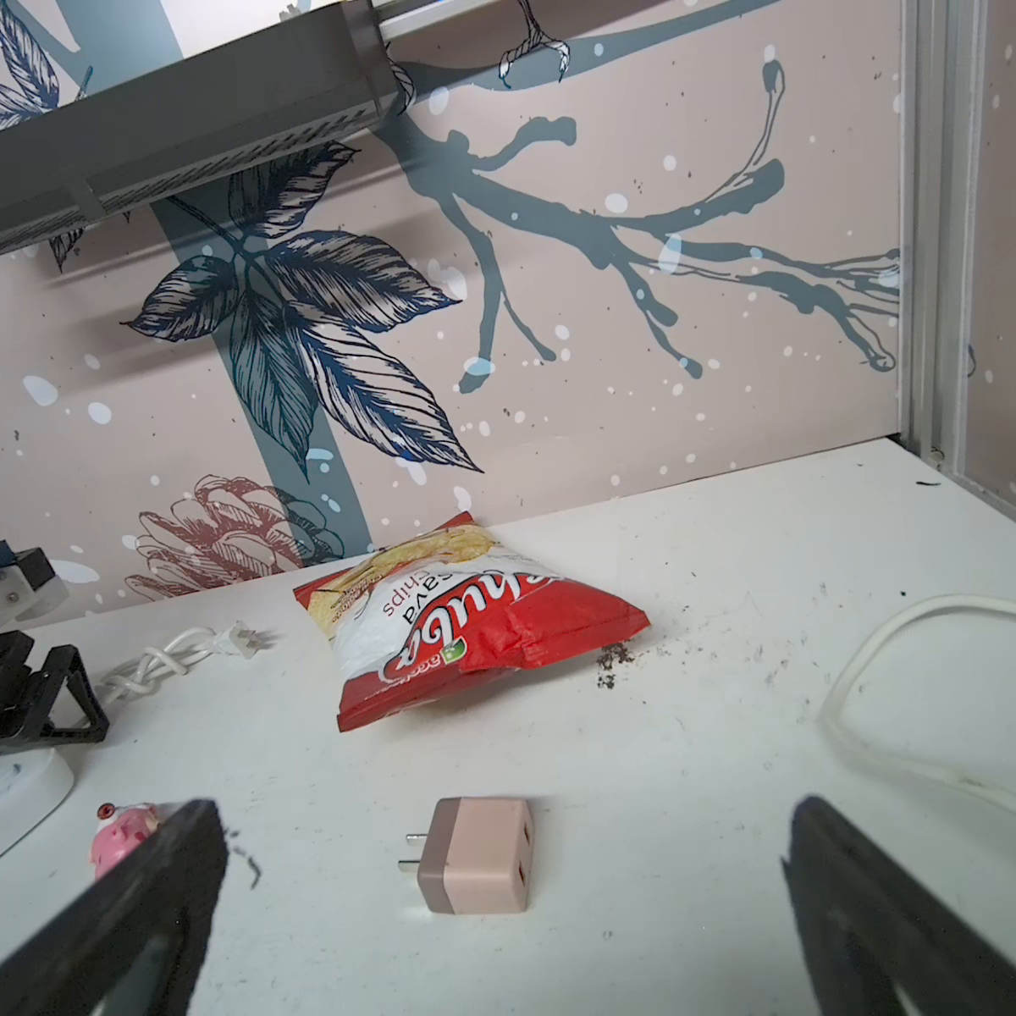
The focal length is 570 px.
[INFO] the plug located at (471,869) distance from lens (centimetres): 24.8
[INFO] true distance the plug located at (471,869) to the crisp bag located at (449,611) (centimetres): 14.5
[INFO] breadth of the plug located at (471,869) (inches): 2.0
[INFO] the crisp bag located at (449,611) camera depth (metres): 0.365
